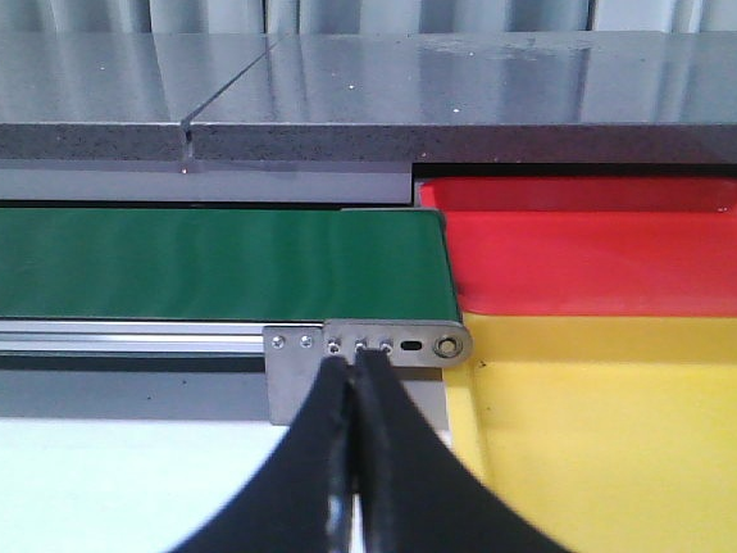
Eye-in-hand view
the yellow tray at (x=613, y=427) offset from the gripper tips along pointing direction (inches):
7.9
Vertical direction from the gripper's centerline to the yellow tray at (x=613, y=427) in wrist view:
down
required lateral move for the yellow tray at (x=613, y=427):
right
